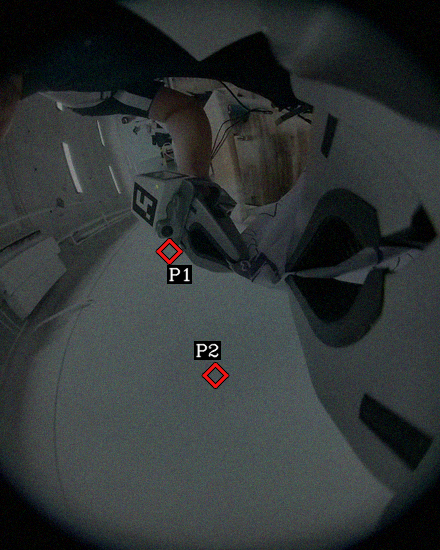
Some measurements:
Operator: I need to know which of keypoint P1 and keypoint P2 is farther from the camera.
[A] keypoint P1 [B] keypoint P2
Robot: A
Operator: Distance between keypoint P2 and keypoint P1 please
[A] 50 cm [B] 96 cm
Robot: B
